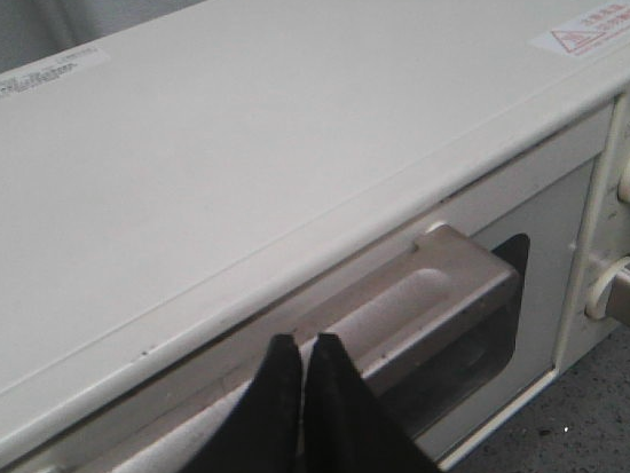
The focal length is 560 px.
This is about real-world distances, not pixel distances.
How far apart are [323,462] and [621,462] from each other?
0.892 ft

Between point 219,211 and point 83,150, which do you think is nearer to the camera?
point 219,211

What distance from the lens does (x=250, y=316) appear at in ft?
0.43

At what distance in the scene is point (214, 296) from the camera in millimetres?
130

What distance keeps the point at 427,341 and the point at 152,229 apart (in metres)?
0.08

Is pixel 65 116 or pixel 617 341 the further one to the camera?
pixel 617 341

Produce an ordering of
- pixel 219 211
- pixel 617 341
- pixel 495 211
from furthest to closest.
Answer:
pixel 617 341, pixel 495 211, pixel 219 211

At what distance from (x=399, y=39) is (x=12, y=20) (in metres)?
0.25

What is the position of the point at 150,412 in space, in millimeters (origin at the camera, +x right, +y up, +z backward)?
(-37, -39, -127)

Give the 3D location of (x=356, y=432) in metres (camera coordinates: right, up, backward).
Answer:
(0.006, -0.027, -0.079)

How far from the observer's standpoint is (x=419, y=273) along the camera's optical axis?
0.15 metres

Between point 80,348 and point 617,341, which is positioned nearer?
point 80,348

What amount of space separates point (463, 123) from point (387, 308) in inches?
2.61

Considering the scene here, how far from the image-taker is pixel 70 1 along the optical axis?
14.10 inches

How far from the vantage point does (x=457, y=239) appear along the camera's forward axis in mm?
154

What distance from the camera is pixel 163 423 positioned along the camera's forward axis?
124mm

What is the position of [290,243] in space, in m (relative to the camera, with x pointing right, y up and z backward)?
(-0.006, -0.002, -0.141)

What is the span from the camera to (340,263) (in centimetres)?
14.4

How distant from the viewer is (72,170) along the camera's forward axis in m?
0.18

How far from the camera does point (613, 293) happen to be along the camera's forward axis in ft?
0.89

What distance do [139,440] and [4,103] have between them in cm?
16.6

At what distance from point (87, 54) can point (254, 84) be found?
0.10 meters

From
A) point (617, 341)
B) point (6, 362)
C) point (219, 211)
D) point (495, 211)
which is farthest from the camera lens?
point (617, 341)
